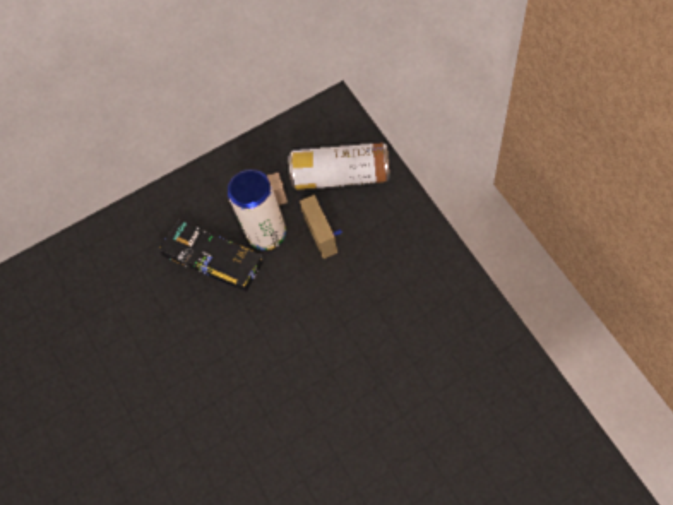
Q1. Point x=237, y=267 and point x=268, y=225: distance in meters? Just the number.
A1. 0.078

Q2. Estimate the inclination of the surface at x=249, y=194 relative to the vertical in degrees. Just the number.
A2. 88

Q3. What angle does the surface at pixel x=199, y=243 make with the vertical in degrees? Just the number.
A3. 90

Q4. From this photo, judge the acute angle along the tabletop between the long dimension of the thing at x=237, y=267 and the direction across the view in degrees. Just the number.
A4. 26

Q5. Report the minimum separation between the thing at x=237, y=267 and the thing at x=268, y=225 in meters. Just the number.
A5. 0.011

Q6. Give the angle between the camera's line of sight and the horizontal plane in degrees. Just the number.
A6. 66

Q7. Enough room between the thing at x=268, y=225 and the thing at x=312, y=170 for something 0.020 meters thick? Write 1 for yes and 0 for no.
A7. 1

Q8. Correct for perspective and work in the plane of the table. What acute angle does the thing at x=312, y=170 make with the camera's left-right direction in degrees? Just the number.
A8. 3

